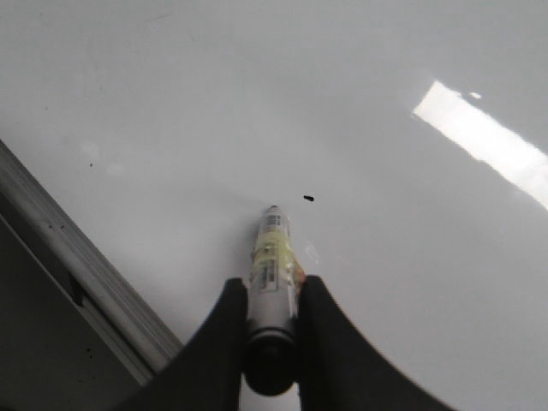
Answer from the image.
Depth of the black-tipped marker at (272, 249) from the viewer? Measure in millimeters. Number only. Answer: 152
Pixel (114, 61) and the black-tipped marker at (272, 249): distance? Measure in millimeters. Number only. Answer: 173
How much is the distance from pixel (221, 27) to pixel (217, 83)? Measure in millimeters. Number only. Answer: 34
